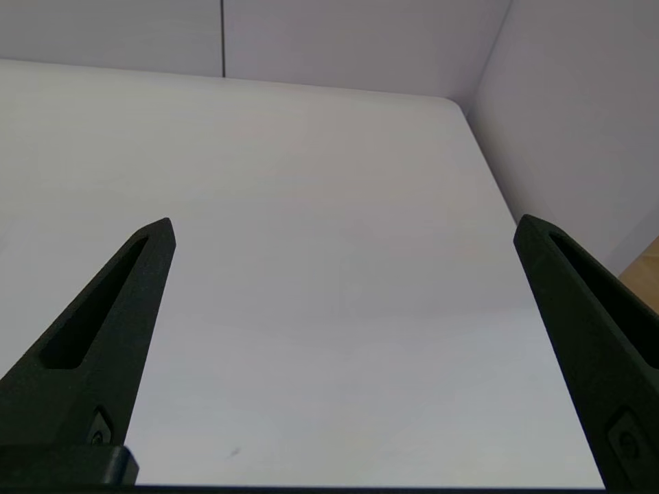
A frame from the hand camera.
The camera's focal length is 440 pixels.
Relative to the camera, is the surface at (x=280, y=285) nearer than the surface at (x=221, y=467)?
No.

Relative to the camera, is the surface at (x=132, y=112) nearer than the surface at (x=29, y=337)?
No.

Relative to the camera, is the surface at (x=248, y=259) nearer than the surface at (x=626, y=395)?
No.

How far apart, point to point, are the surface at (x=280, y=285) and the surface at (x=248, y=259), in mm? Just the number.
44

What's the as-the-crow-flies distance from the surface at (x=221, y=467) to the surface at (x=29, y=337), in mm? Just the number.
185

For this image, determine the depth of the surface at (x=75, y=430). Give it in mm. Just the number.
67

From the surface at (x=626, y=395), how far is the surface at (x=75, y=430), in mm? Just the number.
95

